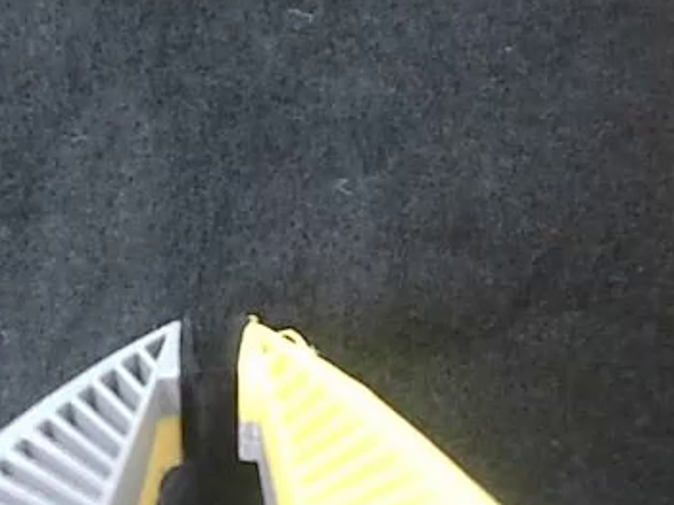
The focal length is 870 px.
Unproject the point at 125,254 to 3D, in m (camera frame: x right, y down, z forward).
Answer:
(-0.034, 0.000, 0.139)

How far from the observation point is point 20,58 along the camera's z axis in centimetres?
14.0

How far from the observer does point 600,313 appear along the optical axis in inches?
5.65

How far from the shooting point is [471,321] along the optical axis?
5.59 inches

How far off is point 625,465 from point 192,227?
0.249 feet

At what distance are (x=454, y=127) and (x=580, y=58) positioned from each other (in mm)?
23

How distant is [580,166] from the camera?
14.4cm

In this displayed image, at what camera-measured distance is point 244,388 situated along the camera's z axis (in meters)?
0.118

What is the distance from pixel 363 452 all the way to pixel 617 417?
0.191ft

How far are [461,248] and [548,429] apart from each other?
1.20 inches

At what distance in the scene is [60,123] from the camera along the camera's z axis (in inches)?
5.50

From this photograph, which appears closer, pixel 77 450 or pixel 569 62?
pixel 77 450

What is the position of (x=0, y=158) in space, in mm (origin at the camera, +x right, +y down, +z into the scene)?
(-55, -15, 139)

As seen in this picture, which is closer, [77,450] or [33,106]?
[77,450]

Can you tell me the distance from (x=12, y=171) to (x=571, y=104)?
0.091 m

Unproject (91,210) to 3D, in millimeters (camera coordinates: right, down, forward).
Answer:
(-40, -7, 139)

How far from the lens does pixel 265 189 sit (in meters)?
0.141

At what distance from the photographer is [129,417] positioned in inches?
4.08

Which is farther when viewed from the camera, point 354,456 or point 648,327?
point 648,327

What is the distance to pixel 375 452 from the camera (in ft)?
0.329

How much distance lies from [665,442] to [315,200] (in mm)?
65
